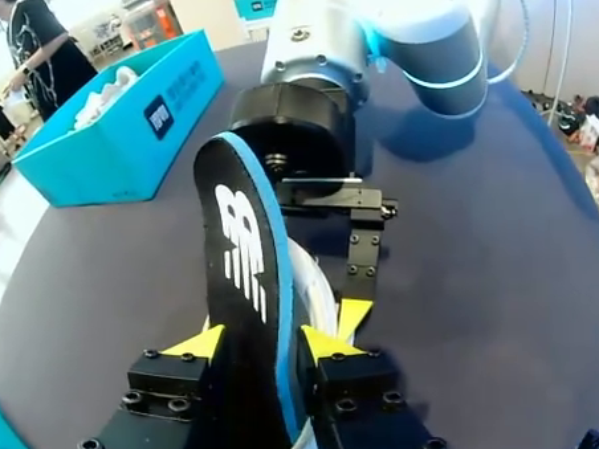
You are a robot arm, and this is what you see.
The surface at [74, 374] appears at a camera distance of 8.1 inches.
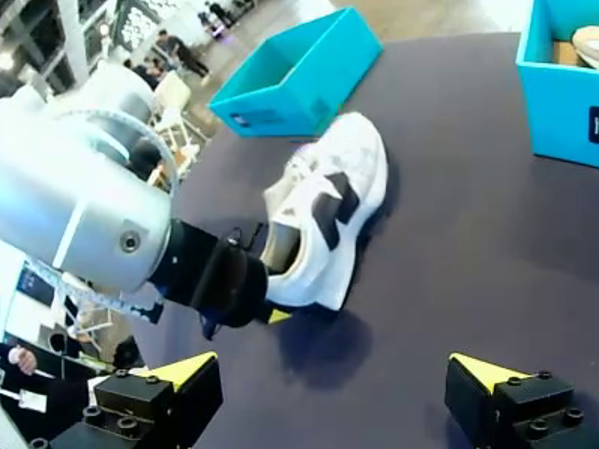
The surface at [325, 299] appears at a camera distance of 15.1 inches.
